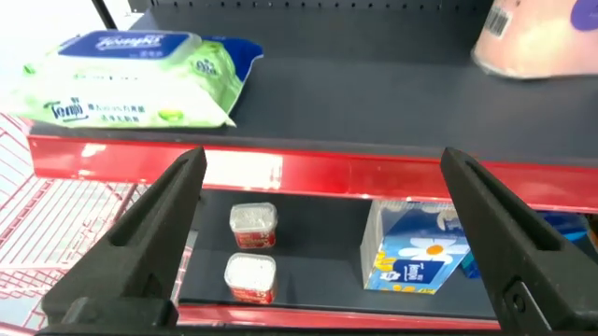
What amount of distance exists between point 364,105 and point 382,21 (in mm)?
211

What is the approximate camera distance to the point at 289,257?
643 millimetres

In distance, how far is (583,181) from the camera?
0.250m

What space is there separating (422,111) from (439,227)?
0.759 feet

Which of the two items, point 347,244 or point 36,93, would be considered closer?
point 36,93

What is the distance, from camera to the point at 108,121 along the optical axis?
25.1 cm

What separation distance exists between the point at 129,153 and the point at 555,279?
287mm

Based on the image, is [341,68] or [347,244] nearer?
[341,68]

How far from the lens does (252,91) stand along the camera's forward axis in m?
0.315

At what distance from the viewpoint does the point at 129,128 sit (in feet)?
0.849

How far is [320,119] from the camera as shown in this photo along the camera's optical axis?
0.924ft

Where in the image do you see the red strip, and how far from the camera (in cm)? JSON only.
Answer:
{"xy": [374, 173], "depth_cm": 25.7}

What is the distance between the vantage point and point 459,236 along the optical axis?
0.444 metres

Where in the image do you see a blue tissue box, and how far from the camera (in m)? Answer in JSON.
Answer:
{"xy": [416, 252], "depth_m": 0.470}

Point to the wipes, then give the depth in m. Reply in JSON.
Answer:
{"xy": [131, 79], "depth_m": 0.234}

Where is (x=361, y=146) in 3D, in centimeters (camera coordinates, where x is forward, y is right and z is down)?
(26.0, 5.3, -1.9)

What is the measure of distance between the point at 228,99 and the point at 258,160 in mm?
57

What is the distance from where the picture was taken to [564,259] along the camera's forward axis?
7.5 centimetres

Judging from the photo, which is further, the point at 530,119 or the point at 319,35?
the point at 319,35

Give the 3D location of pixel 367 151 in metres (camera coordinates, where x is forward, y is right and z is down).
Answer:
(0.258, 0.058, -0.014)
